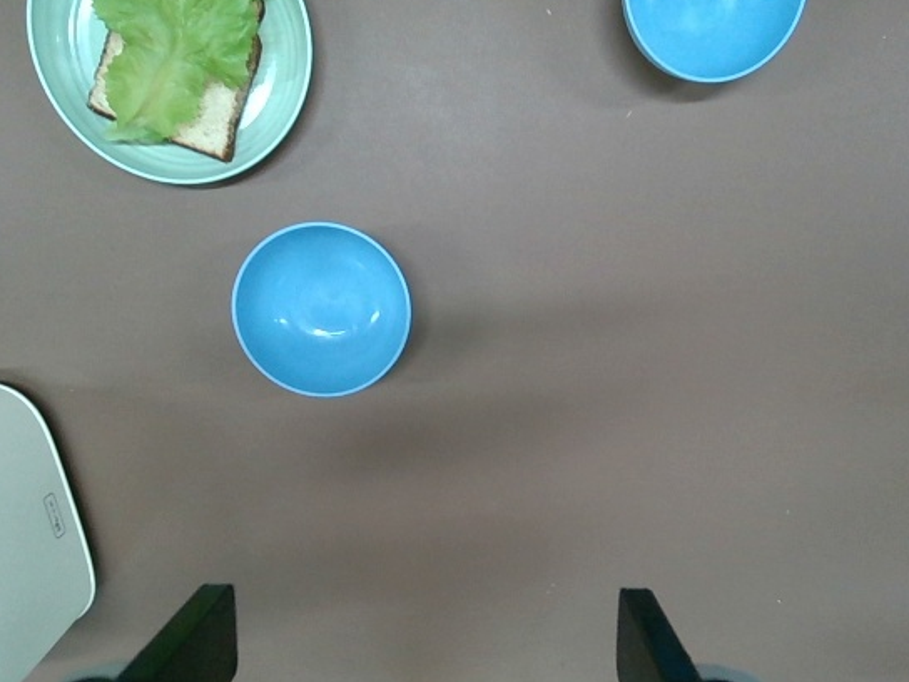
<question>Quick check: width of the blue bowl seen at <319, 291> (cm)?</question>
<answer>13.2cm</answer>
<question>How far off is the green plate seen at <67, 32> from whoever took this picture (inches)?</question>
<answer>18.3in</answer>
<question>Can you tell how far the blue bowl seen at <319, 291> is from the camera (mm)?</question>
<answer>517mm</answer>
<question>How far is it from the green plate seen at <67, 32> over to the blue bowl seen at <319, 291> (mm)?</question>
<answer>257mm</answer>
